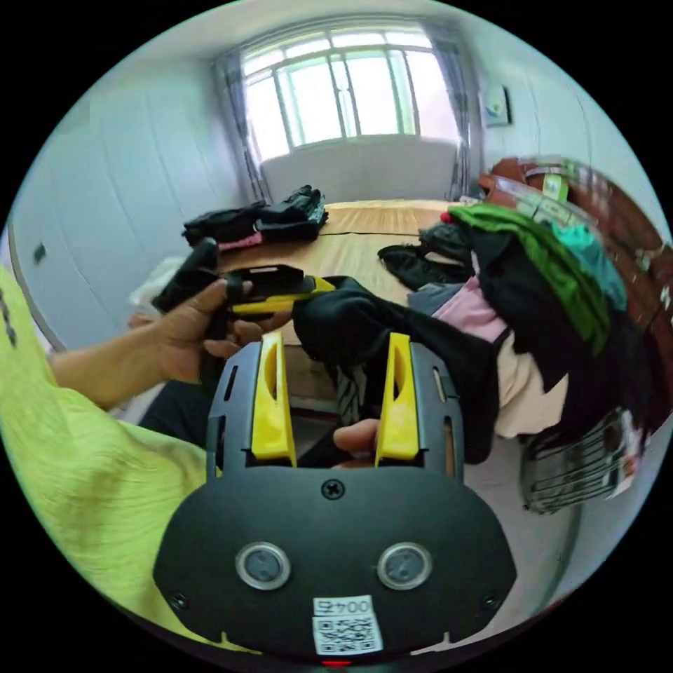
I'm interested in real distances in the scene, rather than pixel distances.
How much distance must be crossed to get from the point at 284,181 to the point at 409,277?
2651 mm

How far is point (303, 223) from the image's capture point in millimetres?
933

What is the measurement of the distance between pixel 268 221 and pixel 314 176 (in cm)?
180.9

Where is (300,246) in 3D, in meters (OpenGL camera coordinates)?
(-0.208, 0.524, -0.973)

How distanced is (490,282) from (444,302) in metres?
0.14

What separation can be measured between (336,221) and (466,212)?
856 mm

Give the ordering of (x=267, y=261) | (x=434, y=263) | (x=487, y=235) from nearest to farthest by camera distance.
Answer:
1. (x=487, y=235)
2. (x=434, y=263)
3. (x=267, y=261)

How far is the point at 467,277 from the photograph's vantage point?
1.852 feet

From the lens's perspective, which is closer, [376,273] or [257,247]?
[376,273]

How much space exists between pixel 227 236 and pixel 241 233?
0.348ft

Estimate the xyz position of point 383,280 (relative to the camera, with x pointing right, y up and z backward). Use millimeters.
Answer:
(156, 225, -661)

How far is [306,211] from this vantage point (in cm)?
95.0

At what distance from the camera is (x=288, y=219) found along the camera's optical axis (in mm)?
923

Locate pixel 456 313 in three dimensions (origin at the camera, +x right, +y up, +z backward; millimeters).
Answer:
(293, 78, -438)

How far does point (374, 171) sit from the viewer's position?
184.9 cm

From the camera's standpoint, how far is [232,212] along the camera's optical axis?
104.7 cm

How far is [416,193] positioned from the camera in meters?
1.94

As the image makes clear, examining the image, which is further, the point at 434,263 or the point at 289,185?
the point at 289,185

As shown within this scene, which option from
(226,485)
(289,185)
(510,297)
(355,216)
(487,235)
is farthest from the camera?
(289,185)

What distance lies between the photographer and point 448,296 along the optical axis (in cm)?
49.8

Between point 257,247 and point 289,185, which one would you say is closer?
point 257,247

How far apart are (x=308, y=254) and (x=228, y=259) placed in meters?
0.58

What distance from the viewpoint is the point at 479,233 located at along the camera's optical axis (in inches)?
20.43
